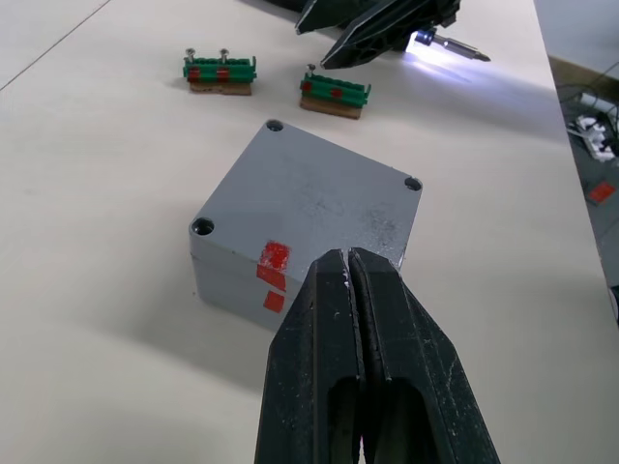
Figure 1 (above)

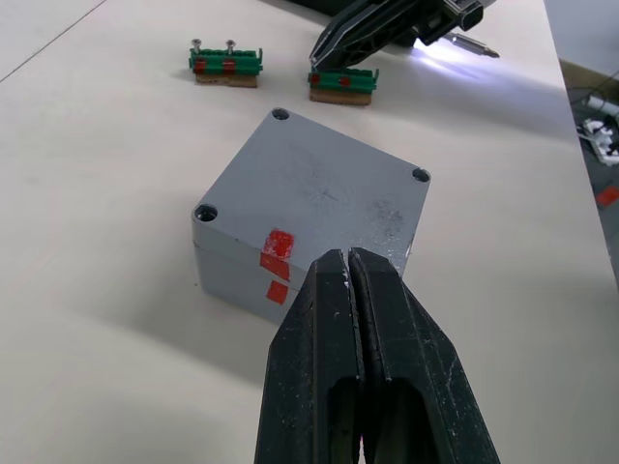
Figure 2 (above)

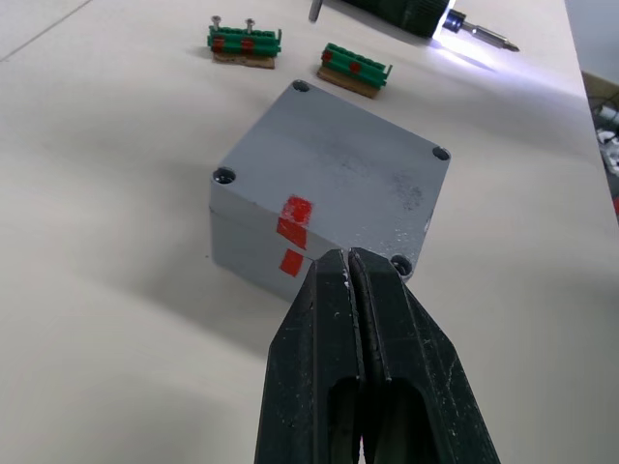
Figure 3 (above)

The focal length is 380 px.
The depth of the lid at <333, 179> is 5.8 inches.
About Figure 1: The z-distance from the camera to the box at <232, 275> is 5.8 inches.
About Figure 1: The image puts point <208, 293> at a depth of 6.4 inches.
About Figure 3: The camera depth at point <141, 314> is 5.9 inches.
